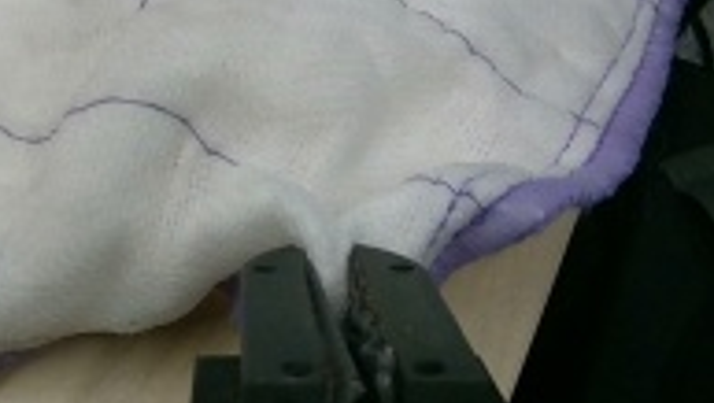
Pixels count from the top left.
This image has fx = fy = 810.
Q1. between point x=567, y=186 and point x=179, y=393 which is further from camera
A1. point x=567, y=186

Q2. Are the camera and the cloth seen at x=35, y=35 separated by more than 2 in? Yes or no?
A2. yes

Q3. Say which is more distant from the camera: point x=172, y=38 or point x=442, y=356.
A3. point x=172, y=38

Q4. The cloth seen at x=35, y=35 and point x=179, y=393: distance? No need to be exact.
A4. roughly 3 in

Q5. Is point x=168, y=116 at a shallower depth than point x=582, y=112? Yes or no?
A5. yes

